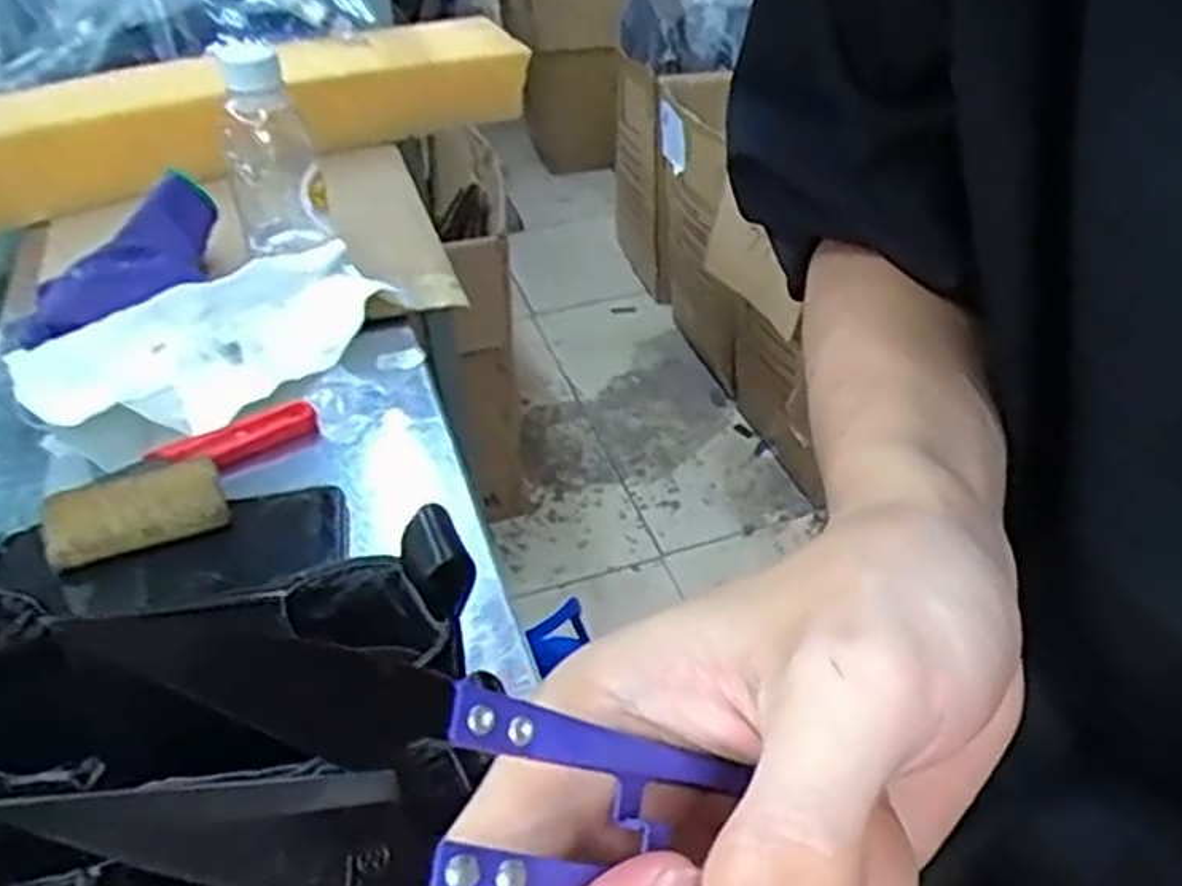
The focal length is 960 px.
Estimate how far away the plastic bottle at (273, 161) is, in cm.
59.0
